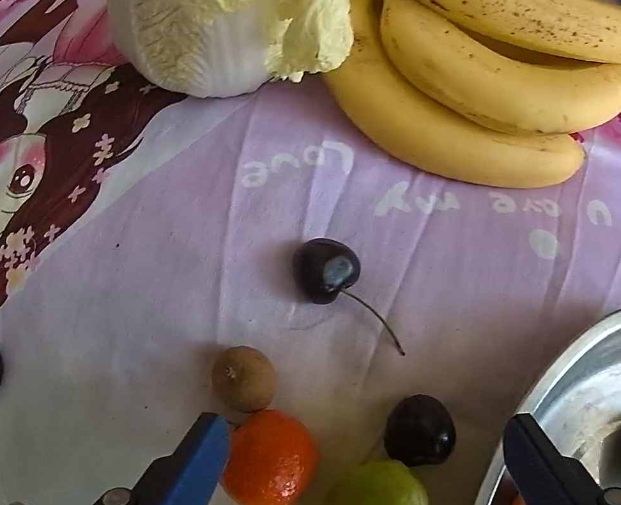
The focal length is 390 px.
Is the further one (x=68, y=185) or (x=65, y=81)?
(x=65, y=81)

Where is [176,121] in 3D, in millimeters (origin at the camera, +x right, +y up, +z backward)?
(-75, 74, -201)

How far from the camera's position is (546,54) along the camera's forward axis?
0.157 m

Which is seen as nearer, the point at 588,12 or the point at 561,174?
the point at 588,12

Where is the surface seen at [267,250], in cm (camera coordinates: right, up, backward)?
(-1.9, 0.1, -17.4)

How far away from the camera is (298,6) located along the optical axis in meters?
0.119

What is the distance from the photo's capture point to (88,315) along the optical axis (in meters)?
0.163

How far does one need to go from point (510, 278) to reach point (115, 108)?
0.782ft

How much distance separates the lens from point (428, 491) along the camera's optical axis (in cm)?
13.8

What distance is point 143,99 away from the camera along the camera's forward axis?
0.677ft

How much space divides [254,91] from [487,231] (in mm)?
146

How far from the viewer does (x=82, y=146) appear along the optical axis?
19.5 cm

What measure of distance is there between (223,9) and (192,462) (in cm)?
14.8

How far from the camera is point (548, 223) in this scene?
18.6cm

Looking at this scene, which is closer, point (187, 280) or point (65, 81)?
point (187, 280)

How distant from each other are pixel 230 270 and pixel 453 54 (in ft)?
0.445

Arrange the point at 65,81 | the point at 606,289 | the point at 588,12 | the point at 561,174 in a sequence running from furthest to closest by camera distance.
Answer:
1. the point at 65,81
2. the point at 561,174
3. the point at 606,289
4. the point at 588,12

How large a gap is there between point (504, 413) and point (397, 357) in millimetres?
57

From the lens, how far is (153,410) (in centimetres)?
15.0

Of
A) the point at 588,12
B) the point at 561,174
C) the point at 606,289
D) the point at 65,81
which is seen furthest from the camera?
the point at 65,81

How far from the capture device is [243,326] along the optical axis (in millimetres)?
163

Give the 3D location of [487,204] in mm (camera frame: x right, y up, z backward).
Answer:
(91, 27, -190)

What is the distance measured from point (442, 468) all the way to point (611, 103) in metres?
0.206
